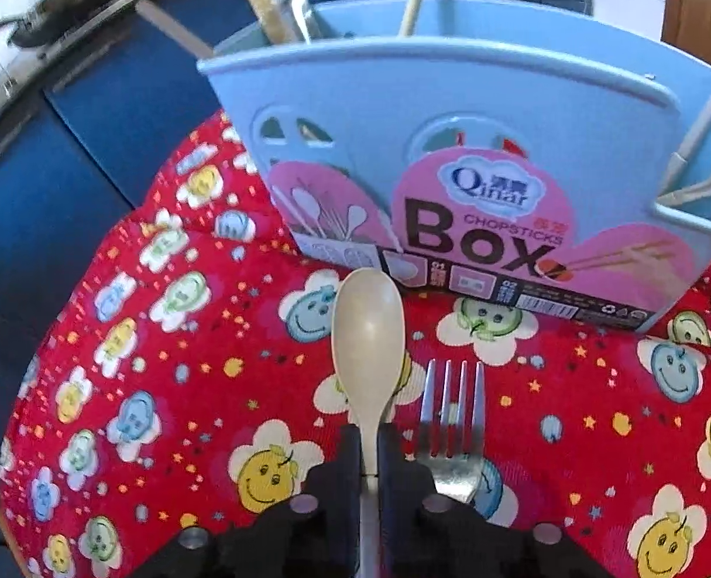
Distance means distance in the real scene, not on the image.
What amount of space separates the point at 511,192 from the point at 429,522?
9.0cm

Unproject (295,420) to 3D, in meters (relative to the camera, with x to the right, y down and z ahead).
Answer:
(-0.024, 0.051, 0.132)

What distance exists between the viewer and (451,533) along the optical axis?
6.0cm

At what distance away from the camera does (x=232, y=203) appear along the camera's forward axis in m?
0.242

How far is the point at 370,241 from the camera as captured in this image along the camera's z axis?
0.144 m

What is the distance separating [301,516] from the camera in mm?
66

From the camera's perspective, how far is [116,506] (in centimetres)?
12.8

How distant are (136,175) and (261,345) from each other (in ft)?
1.953

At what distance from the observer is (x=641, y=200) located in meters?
0.074

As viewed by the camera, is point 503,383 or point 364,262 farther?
point 364,262

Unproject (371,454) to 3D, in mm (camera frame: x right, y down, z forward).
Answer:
(5, 55, 111)

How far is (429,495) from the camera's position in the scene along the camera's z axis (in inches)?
3.05

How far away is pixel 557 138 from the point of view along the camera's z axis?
0.242 feet

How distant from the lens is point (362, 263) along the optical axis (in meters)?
0.162

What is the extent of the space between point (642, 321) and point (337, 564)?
14.6cm

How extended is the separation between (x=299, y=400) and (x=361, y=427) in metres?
0.030

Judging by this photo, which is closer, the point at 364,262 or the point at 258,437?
the point at 258,437

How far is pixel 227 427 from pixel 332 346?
58mm

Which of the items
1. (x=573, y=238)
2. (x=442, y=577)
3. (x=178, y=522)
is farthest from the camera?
(x=178, y=522)

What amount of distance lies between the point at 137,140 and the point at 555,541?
71.2 cm

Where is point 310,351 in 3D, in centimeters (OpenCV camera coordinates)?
(-1.9, 2.6, 14.7)

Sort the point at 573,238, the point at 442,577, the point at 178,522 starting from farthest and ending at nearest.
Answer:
the point at 178,522, the point at 573,238, the point at 442,577
